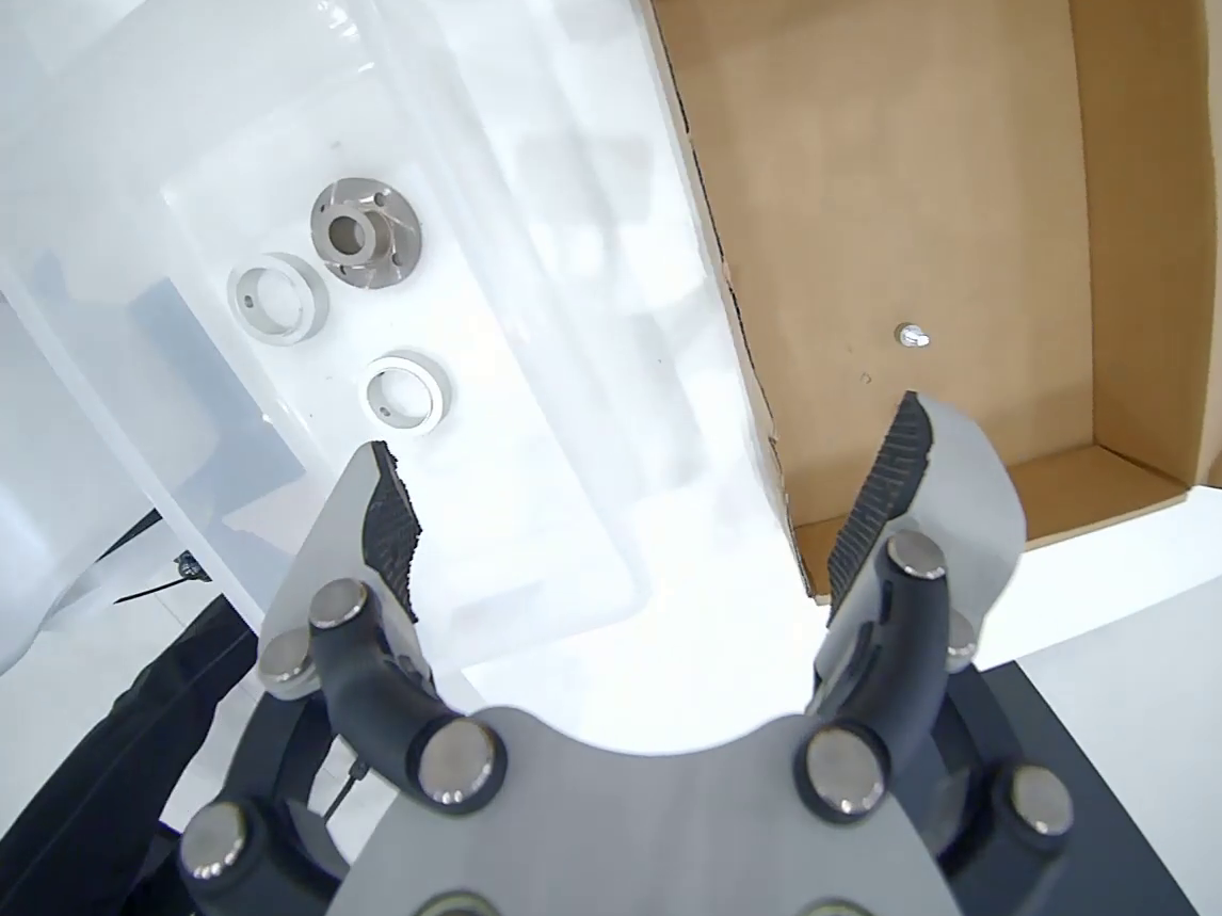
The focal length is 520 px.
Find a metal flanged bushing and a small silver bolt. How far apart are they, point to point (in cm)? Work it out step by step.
Metal flanged bushing: pixel (367, 234), depth: about 24.8 cm
Small silver bolt: pixel (215, 835), depth: about 5.9 cm
Gap across the image: about 16.5 cm
Depth gap = 24.8 - 5.9 = 18.9 cm
Total distance = sqrt(gap across the image^2 + depth gap^2) = sqrt(16.5^2 + 18.9^2) = 25.1 cm
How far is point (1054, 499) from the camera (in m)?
0.28
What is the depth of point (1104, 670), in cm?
129.1
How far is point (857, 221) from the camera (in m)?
0.27
